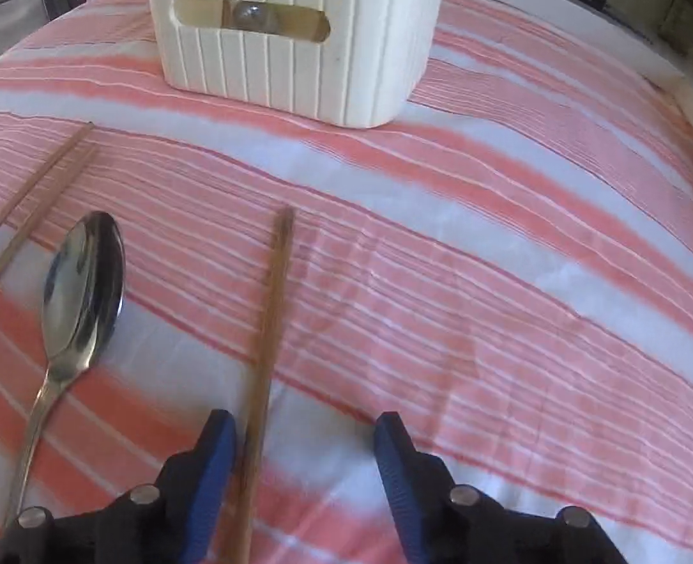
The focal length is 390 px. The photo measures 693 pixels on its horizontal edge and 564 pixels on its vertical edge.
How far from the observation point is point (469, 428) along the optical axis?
12.5 centimetres

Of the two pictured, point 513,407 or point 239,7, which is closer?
point 513,407

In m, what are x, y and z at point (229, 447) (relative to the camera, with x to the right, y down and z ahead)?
(-0.033, 0.048, 0.103)

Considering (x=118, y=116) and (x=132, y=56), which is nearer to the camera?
(x=118, y=116)

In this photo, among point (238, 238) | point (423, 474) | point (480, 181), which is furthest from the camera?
point (480, 181)

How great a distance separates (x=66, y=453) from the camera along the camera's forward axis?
0.329ft

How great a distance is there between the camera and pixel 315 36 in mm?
162

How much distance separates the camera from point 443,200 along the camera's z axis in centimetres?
17.9

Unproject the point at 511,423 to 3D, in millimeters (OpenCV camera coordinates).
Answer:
(61, 49, 127)

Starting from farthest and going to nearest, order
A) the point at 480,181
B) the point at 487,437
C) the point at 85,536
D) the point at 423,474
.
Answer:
1. the point at 480,181
2. the point at 487,437
3. the point at 423,474
4. the point at 85,536

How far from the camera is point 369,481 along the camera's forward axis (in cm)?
11.2

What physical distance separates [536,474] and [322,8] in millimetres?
209

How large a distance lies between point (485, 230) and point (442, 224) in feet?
0.070

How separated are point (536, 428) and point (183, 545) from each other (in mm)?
123

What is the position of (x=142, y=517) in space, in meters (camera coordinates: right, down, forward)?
(-0.040, 0.047, 0.060)

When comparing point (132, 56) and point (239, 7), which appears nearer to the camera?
point (239, 7)

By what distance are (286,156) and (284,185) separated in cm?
2.1

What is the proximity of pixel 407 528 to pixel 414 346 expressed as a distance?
7.2 centimetres

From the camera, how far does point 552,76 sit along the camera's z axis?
296 millimetres

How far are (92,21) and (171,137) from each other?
12.28 inches

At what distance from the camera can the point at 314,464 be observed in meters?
0.113

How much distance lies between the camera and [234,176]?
174mm

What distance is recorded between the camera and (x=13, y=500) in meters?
0.085
